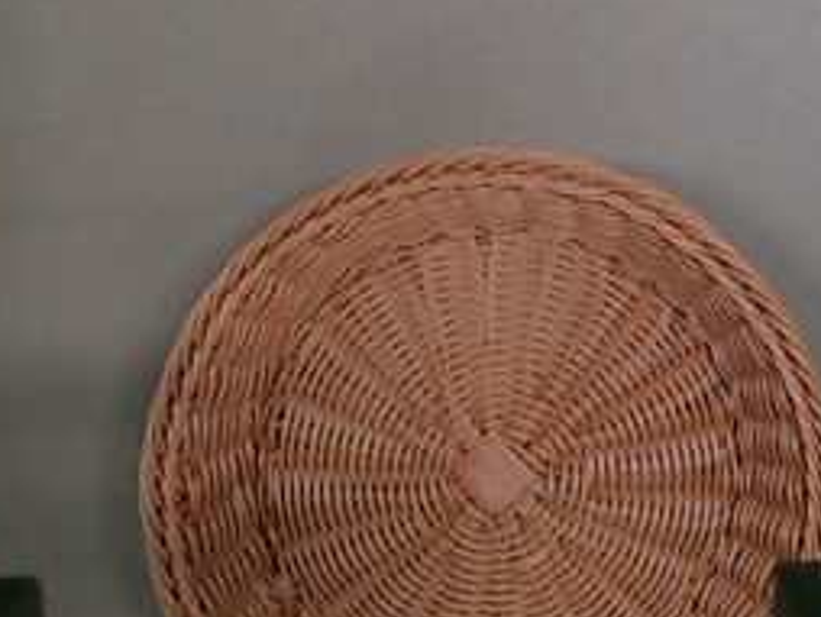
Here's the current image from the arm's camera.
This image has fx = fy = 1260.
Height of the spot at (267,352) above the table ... 2.5 centimetres.
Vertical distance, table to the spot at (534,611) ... 1.6 centimetres.
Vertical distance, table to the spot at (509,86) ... 0.0 centimetres.
